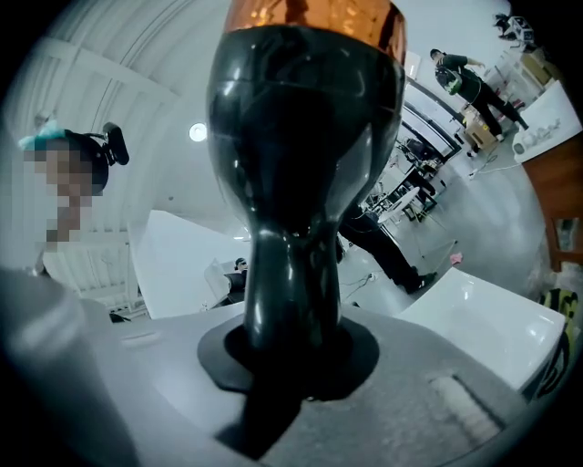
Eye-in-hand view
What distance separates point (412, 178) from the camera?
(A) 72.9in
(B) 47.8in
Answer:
(A)
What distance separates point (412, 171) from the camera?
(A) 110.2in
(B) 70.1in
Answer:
(B)
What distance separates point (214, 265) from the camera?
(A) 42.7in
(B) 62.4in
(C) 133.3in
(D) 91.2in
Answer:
(D)
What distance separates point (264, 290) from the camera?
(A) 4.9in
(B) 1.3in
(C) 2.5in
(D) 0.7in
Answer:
(C)
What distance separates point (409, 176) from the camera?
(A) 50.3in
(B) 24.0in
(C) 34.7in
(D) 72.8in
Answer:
(D)
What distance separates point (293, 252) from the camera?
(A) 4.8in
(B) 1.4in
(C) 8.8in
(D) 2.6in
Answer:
(D)
